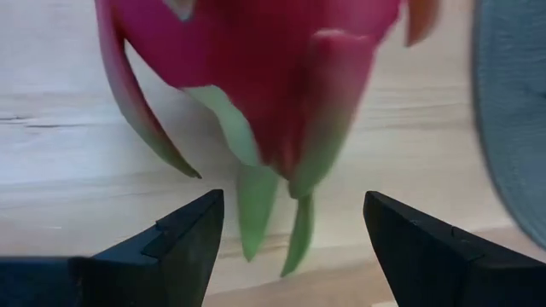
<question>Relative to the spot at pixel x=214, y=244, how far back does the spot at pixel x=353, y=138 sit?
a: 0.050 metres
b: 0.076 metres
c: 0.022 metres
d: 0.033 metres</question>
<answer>a</answer>
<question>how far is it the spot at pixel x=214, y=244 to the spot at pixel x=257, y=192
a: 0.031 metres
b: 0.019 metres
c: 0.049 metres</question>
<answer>c</answer>
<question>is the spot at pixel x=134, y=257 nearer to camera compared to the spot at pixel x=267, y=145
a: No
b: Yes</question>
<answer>b</answer>
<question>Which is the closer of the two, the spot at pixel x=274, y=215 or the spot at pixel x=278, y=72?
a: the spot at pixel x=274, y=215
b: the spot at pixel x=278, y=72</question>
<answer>b</answer>
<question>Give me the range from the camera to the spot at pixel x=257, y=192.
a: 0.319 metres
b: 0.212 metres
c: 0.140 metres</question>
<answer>c</answer>
